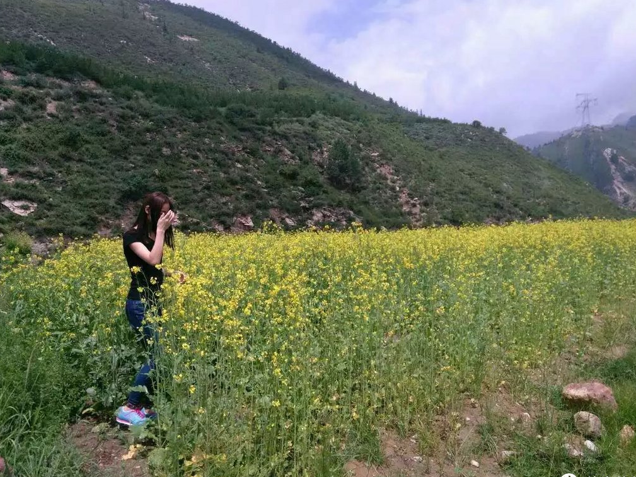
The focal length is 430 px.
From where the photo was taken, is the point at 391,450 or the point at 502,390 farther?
the point at 502,390

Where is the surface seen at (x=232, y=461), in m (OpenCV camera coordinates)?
(-0.55, 1.45, 2.80)

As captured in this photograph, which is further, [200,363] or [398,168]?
[398,168]

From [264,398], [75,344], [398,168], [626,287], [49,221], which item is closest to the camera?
[264,398]

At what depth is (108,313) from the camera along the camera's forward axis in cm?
459

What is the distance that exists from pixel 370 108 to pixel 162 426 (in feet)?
252

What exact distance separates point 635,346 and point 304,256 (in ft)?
16.5

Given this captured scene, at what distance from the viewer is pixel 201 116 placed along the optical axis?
31.6 metres

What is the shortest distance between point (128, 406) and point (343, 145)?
31.0 metres

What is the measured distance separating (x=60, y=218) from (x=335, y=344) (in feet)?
62.8

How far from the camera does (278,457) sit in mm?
2956

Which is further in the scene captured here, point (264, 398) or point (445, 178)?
point (445, 178)

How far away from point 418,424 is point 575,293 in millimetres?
4429

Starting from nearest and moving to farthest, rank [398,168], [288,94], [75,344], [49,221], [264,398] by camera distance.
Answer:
[264,398], [75,344], [49,221], [398,168], [288,94]

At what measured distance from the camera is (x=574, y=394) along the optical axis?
4.00m

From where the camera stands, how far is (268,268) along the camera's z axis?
256 inches

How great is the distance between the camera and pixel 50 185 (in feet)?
69.2

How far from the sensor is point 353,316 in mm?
4529

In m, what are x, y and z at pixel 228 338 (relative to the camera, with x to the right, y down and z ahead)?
(-0.73, 0.82, 3.56)

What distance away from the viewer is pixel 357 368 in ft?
13.9

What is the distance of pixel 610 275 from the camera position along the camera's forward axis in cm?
781

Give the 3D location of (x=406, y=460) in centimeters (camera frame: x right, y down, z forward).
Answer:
(72, 180, 346)

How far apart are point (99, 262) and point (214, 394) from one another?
4.12m
